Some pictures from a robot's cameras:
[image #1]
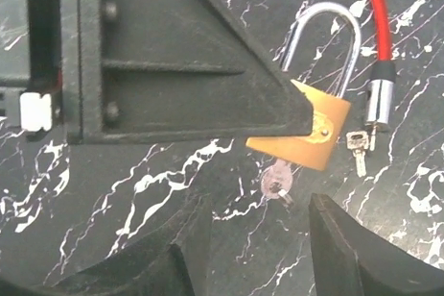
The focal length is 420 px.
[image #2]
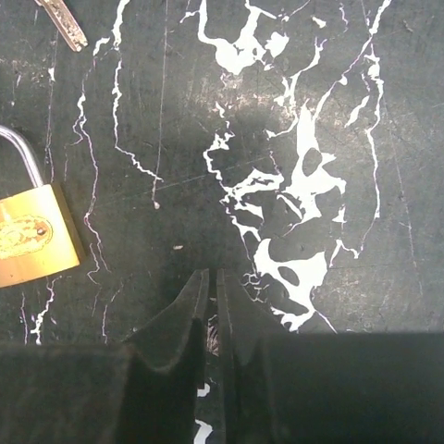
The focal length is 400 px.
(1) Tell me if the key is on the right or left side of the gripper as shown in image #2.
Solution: left
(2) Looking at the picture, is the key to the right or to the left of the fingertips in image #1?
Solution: right
